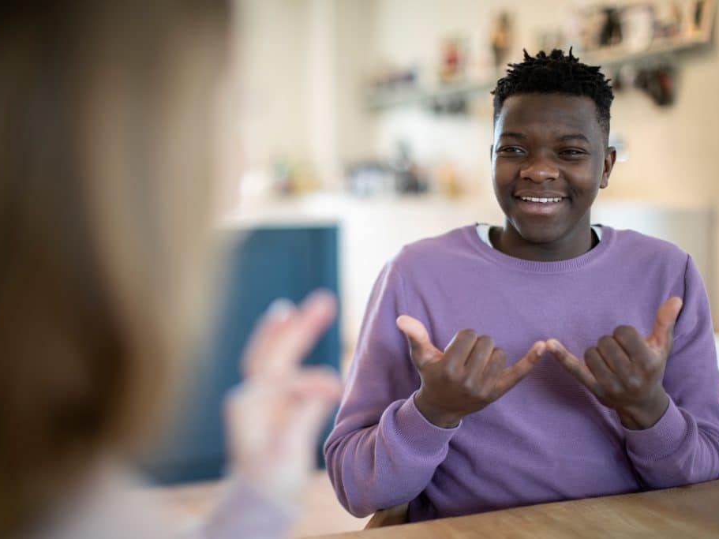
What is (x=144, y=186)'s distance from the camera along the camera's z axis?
1.29 ft

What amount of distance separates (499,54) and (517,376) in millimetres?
3494

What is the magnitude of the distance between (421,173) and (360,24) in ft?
5.23

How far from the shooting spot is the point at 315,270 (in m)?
2.75

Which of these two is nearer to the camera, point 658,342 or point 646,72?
point 658,342

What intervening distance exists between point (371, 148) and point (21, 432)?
569 cm

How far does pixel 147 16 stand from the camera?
15.4 inches

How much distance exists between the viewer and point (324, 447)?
115 cm

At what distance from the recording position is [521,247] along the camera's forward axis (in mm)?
1213

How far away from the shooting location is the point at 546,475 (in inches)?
42.6

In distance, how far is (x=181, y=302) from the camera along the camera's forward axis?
1.34 ft

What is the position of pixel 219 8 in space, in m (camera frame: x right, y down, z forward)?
(-0.07, -0.13, 0.40)

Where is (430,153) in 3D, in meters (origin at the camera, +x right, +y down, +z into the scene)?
(0.44, -0.71, 5.01)

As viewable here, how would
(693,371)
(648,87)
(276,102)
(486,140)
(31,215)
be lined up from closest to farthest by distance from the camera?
(31,215) → (693,371) → (648,87) → (486,140) → (276,102)

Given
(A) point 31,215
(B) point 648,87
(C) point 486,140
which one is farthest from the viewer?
(C) point 486,140

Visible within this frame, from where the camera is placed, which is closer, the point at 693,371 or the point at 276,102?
the point at 693,371

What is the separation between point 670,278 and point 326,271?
1684mm

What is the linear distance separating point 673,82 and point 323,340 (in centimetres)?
163

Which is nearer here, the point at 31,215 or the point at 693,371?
the point at 31,215

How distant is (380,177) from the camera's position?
16.8ft

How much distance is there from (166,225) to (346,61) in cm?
581

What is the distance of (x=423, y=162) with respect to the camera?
5.11m

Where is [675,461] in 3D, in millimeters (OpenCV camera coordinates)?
(389, 237, 1004)
